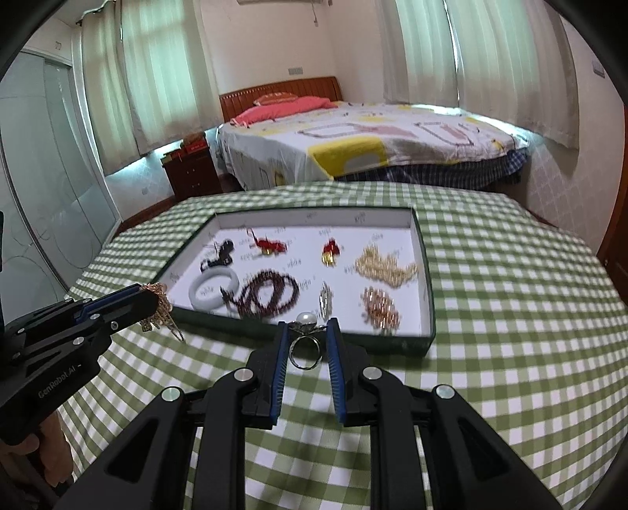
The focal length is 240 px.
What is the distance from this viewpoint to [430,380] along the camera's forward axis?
16.5cm

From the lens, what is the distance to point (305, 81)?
208.3 centimetres

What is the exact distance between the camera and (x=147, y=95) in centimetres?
144.2

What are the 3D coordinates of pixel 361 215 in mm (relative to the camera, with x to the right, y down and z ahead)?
(80, -78, 336)

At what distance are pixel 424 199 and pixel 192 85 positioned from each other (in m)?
2.429

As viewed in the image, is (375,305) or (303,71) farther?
(303,71)

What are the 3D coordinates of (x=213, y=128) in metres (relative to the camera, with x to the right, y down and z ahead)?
(-0.917, -1.405, 1.975)

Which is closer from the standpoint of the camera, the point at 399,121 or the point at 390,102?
the point at 399,121

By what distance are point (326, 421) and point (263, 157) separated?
850mm

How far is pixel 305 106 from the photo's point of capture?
1809 millimetres

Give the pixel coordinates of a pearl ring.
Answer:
(305, 341)

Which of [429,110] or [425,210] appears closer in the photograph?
[425,210]

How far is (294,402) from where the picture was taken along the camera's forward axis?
0.573ft

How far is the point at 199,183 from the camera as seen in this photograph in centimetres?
197.4

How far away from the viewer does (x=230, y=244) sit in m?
0.352

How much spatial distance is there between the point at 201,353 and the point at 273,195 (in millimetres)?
375

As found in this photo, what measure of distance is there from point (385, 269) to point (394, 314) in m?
0.065

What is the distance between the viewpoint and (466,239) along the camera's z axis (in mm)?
291
